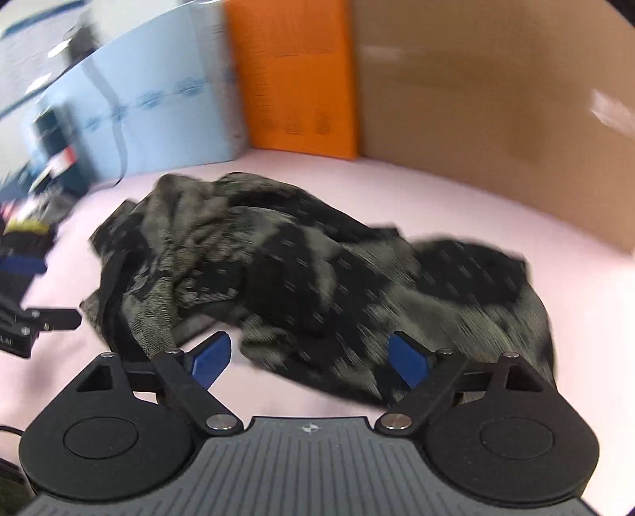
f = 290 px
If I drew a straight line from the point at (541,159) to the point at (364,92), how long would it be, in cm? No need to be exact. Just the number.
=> 23
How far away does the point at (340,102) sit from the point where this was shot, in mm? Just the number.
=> 350
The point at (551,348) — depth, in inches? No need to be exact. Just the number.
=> 6
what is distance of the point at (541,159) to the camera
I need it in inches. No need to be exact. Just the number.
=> 9
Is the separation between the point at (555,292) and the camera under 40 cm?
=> Yes
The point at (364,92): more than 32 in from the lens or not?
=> No
